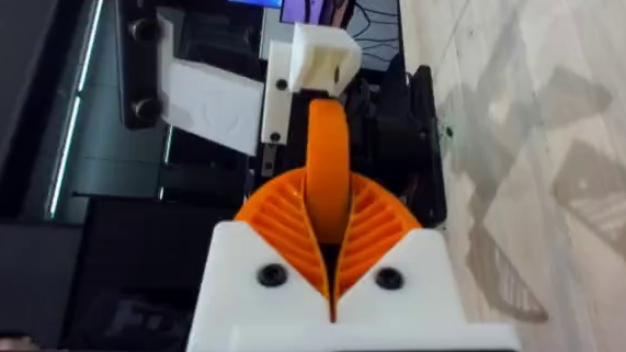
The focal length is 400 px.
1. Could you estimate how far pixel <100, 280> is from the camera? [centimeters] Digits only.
109.1
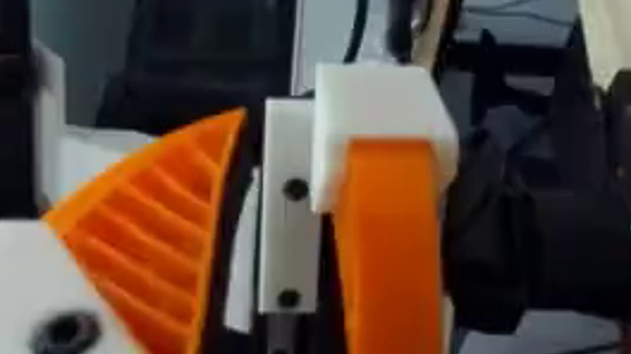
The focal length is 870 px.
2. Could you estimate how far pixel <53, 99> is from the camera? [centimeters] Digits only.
33.1
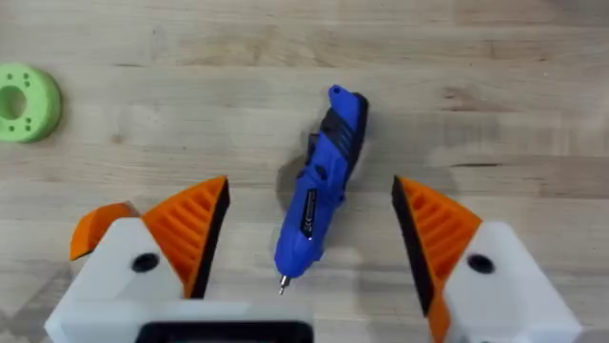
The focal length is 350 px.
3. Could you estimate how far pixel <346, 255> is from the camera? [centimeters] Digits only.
39.5
